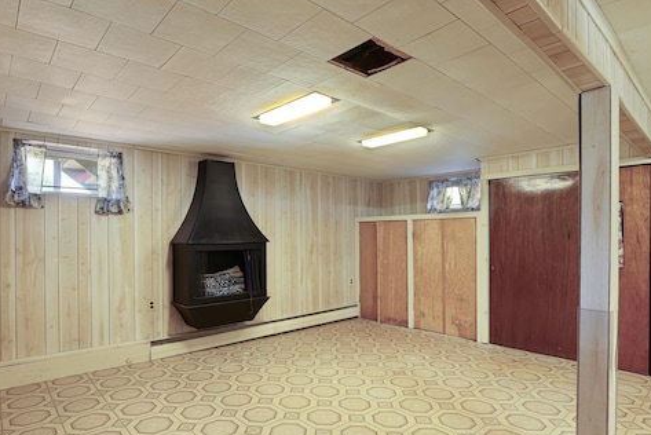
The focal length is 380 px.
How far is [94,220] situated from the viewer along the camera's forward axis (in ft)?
12.3

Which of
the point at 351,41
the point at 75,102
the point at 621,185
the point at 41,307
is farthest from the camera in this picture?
the point at 621,185

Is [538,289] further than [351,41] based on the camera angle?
Yes

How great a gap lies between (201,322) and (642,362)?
4.52 meters

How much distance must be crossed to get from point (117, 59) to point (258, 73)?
0.79 meters

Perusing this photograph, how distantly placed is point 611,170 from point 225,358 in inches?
148

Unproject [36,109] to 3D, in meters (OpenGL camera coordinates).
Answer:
(-2.25, 0.84, -2.81)

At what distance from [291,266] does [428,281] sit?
199 cm

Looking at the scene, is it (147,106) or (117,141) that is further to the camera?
(117,141)

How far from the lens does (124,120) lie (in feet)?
10.3

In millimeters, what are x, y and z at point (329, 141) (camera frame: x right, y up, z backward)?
(26, 788, -4015)

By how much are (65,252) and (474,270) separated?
4.77m

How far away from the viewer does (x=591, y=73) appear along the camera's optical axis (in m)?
1.93

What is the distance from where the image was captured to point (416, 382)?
3489mm

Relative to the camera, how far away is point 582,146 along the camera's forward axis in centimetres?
217

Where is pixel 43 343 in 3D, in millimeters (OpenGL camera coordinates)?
(-2709, -1207, -3342)

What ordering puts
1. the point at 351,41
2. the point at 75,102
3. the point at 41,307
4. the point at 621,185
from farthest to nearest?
the point at 621,185 → the point at 41,307 → the point at 75,102 → the point at 351,41

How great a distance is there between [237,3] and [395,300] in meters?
4.98

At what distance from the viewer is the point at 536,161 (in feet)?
15.3

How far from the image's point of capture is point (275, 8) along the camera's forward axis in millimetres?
1685

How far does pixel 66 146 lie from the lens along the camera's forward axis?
364 centimetres

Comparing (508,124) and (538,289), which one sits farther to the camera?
(538,289)

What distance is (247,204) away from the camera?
508 centimetres
